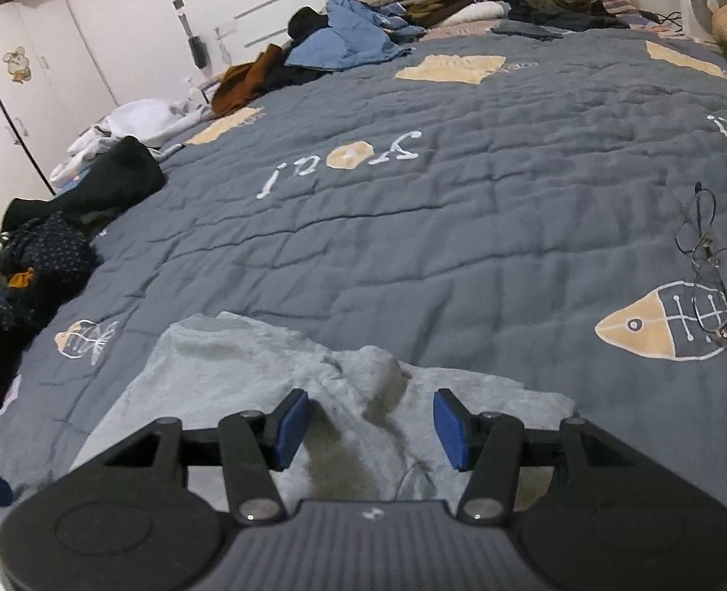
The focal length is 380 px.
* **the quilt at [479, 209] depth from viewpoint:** 29 cm.
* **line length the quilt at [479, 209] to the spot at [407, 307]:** 11 cm.
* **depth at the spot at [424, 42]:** 88 cm.
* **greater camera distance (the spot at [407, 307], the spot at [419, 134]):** The spot at [419, 134].
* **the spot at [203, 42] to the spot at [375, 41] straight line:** 134 cm.
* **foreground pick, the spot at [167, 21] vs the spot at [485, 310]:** The spot at [485, 310].
